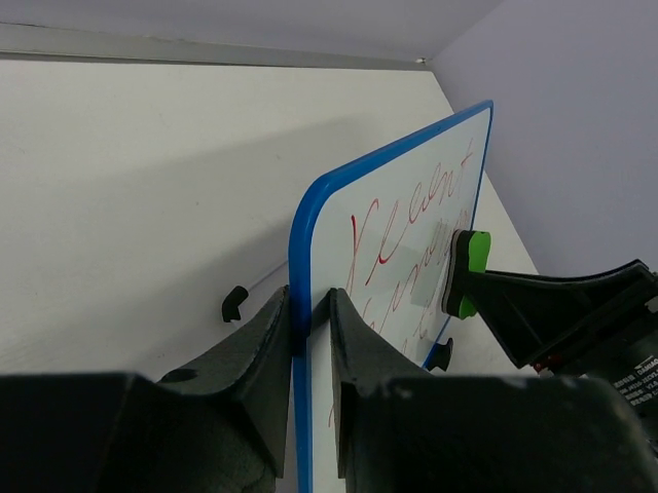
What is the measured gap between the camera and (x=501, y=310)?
29.3 cm

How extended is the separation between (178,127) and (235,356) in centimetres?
25.1

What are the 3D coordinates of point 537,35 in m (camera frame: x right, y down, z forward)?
(0.323, -0.332, 0.614)

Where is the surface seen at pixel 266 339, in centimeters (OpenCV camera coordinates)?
(-1.4, 2.1, 9.6)

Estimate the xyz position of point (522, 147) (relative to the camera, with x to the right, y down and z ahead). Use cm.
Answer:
(32.9, -17.5, 67.5)

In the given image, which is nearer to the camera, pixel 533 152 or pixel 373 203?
pixel 373 203

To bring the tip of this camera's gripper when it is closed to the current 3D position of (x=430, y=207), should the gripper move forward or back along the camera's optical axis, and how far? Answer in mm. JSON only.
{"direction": "forward", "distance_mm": 94}

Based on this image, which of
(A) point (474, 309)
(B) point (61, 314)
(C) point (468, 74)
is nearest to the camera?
(B) point (61, 314)

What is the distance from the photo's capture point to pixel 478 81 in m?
0.686

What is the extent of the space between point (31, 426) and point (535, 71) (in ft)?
2.475

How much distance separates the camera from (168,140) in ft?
0.928

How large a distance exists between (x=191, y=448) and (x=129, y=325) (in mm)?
202

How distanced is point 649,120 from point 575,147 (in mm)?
94

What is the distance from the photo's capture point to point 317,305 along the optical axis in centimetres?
14.0

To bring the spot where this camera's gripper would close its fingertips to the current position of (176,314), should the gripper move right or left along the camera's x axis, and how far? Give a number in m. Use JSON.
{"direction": "left", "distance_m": 0.086}

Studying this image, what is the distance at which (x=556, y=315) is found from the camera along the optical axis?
26.7 centimetres

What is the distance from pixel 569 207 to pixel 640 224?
0.099m

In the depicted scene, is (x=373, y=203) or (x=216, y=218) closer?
(x=373, y=203)

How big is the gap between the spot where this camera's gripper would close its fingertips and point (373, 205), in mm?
46

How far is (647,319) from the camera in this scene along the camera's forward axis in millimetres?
235

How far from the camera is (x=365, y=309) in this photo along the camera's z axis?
18.8 centimetres

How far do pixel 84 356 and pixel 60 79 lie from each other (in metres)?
0.170

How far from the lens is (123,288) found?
0.229m

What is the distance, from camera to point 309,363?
0.145m

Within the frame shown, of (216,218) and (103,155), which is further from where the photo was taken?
(216,218)

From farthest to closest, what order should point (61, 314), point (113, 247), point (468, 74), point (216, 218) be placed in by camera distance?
point (468, 74) → point (216, 218) → point (113, 247) → point (61, 314)

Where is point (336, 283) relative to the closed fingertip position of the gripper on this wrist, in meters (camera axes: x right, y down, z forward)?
(0.009, -0.005, 0.002)
